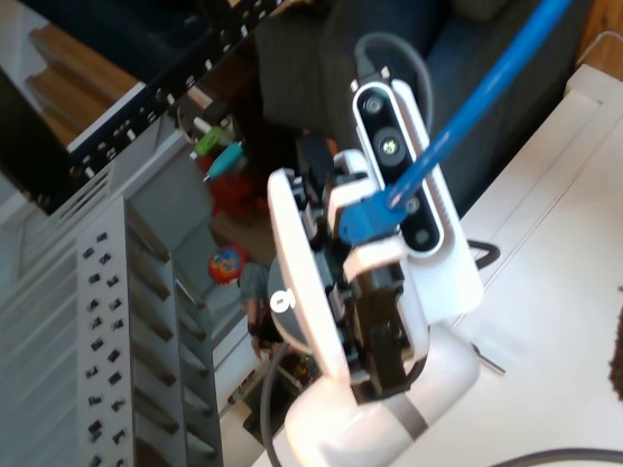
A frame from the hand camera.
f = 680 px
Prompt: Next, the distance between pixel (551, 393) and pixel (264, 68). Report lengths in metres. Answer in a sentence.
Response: That's roughly 1.17 meters.

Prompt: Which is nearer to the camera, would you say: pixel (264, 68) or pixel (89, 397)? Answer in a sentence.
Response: Pixel (264, 68) is the nearer one.

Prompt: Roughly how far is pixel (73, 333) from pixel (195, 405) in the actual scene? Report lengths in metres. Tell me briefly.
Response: Somewhere around 1.16 meters.

